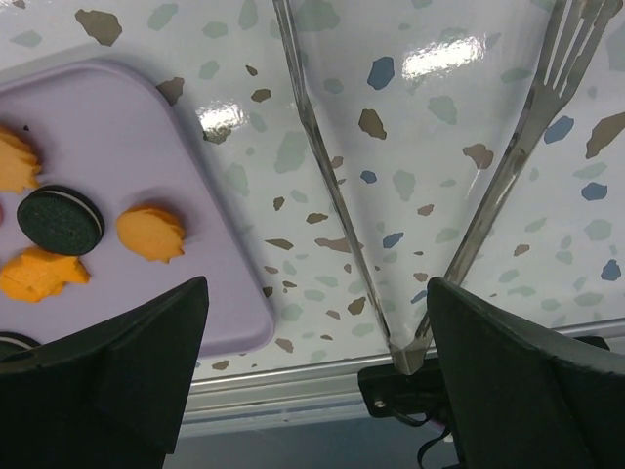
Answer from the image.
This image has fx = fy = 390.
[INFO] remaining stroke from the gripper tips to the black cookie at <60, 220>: 7 cm.
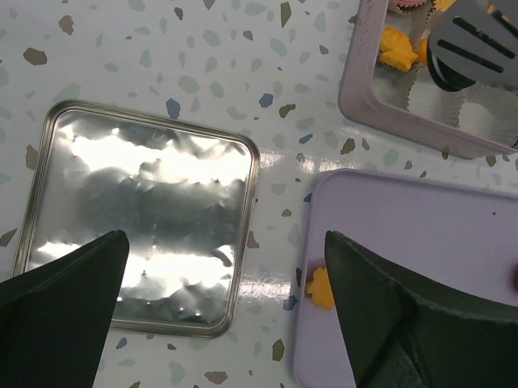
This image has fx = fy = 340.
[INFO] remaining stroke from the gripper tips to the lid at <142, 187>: 12 cm.
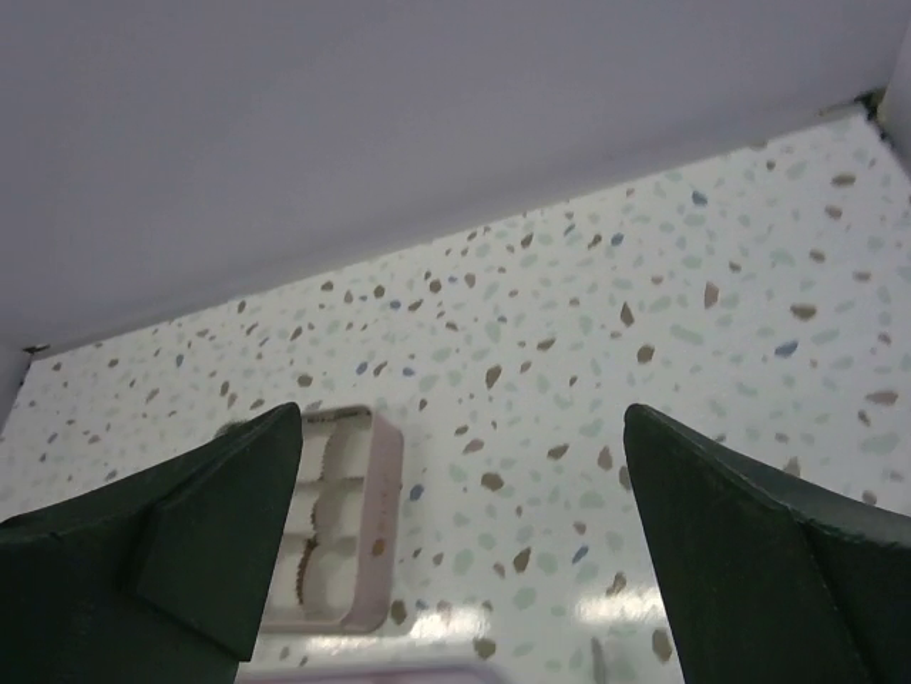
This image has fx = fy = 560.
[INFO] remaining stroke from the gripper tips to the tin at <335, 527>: 11 cm.
